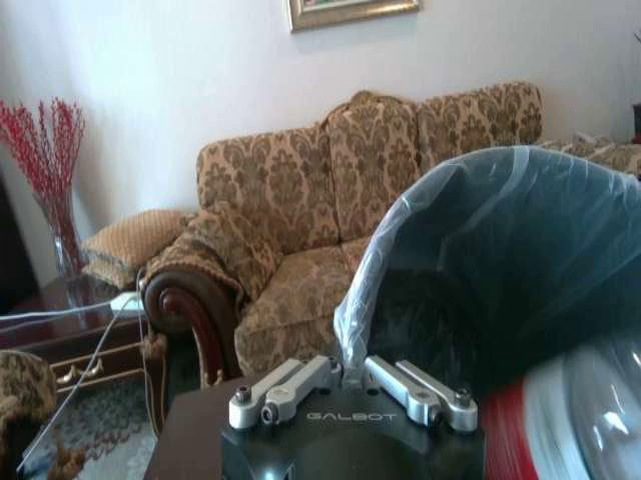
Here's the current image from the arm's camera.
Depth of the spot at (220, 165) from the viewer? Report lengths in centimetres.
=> Approx. 176.5 cm
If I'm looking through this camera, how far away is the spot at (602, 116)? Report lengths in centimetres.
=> Approx. 230.6 cm
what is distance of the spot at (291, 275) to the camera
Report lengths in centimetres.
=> Approx. 153.4 cm
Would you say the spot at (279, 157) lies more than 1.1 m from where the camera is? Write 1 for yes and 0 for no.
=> 1
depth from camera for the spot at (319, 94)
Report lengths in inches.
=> Approx. 80.8 in
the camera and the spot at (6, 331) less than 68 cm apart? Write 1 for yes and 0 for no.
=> 0
